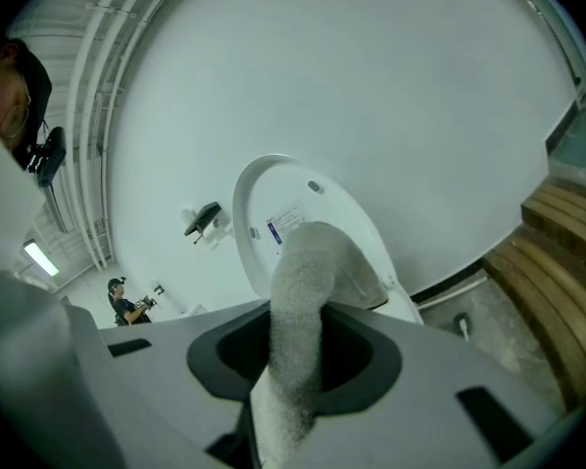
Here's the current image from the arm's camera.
> cloth visible? Reply YES or NO.
YES
> From the camera's point of view, is point column 384, row 213 or point column 223, row 225 farther away?
point column 223, row 225
> Which is the far one, point column 284, row 320 or point column 321, row 122?
point column 321, row 122
